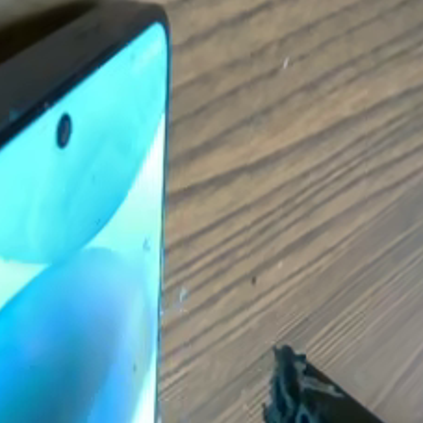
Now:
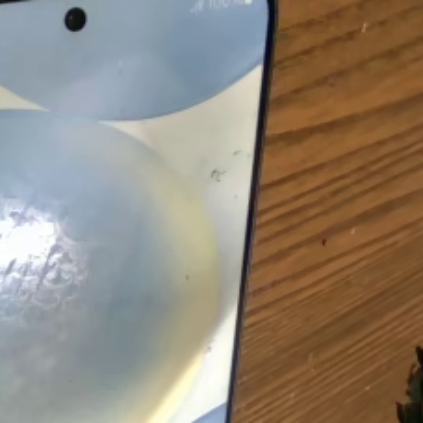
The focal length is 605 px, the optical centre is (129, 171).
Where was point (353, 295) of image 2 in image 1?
[281, 326]
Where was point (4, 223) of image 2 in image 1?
moved
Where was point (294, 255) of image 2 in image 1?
[224, 297]
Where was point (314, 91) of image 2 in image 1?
[240, 132]
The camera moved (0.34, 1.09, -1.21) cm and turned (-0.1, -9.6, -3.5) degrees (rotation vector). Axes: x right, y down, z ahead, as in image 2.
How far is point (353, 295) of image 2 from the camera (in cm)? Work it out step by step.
Match in image 1: (281, 326)
Lens distortion: small
With the camera's turn undone = (281, 326) rotated by (0.1, 9.6, 3.5) degrees = (384, 347)
Parallax in y = 347 - 295 = 52 px
Pixels from centre = 347 - 171 = 176 px
Depth = (focal length * move down - pixels from centre * move ahead) / parallax = (605 * 1.09 - 176 * (-1.21)) / 52 = (659.45 - (-212.96)) / 52 = 872.41 / 52 = 16.8 cm
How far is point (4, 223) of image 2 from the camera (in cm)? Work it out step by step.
Match in image 1: it moved, so can't triangulate
Depth by eye ≈ 9.5 cm
